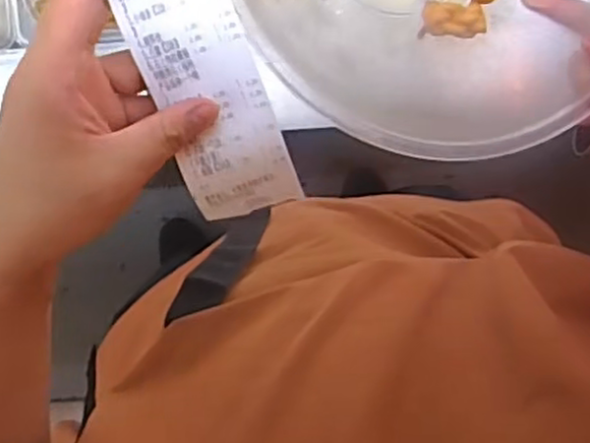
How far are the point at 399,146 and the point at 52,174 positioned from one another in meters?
0.19

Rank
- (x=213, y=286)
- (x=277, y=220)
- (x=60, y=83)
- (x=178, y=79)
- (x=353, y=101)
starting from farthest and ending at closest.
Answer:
(x=277, y=220) > (x=213, y=286) > (x=353, y=101) > (x=178, y=79) > (x=60, y=83)

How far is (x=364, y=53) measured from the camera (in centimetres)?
48.0

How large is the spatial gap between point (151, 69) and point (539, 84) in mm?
255

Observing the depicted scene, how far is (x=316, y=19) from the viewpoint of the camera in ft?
1.54

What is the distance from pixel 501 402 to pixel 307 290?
0.523 ft

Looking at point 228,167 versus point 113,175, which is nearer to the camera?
point 113,175

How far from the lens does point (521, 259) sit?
1.345 ft

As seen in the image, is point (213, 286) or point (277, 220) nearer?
point (213, 286)

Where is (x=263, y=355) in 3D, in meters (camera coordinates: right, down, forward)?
(-0.017, 0.072, 0.393)

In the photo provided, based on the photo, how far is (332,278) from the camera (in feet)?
1.41

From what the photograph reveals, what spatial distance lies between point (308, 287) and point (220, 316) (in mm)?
58

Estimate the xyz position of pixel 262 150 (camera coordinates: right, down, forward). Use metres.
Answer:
(-0.017, -0.037, 0.370)

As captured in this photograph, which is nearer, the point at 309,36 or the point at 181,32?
the point at 181,32

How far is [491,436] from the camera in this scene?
27.3 centimetres

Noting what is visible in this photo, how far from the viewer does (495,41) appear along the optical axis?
491 millimetres

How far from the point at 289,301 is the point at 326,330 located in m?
0.05

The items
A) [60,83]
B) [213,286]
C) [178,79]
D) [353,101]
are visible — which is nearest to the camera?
[60,83]

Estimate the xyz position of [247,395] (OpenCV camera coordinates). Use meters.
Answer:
(-0.024, 0.087, 0.367)

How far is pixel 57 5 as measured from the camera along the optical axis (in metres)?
0.31

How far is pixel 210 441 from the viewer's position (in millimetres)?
343

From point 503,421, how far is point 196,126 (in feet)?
0.64

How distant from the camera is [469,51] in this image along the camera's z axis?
49.4 centimetres
